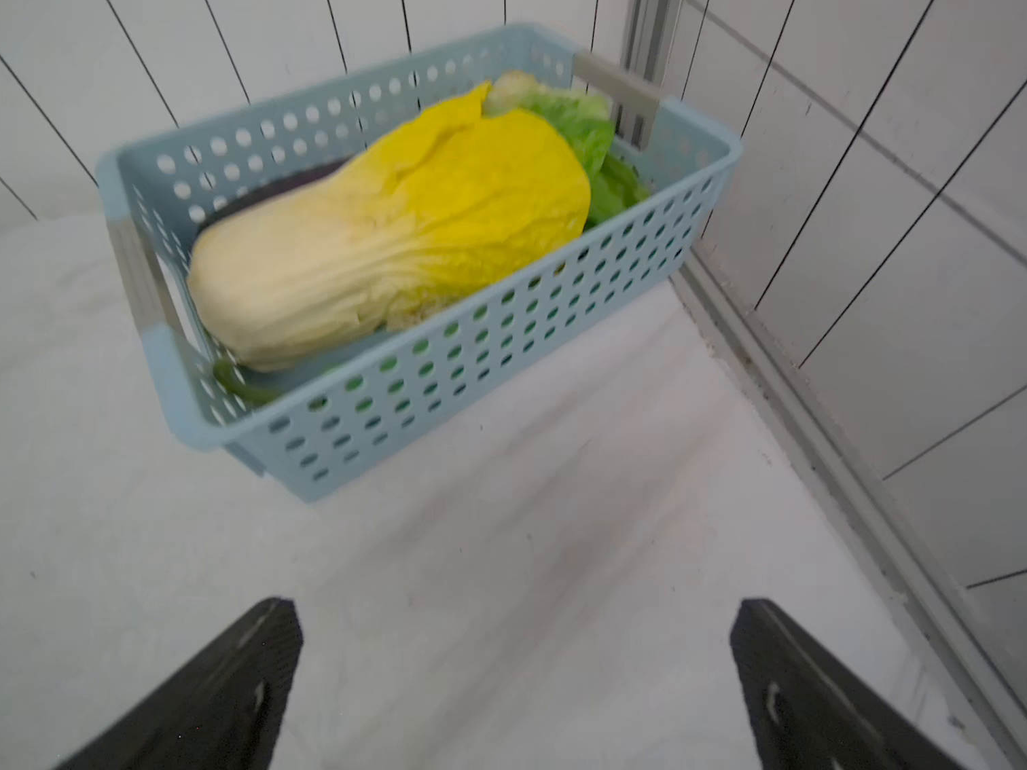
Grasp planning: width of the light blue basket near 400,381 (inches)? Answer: 11.1 in.
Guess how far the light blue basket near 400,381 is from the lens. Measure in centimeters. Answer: 19.9 cm.
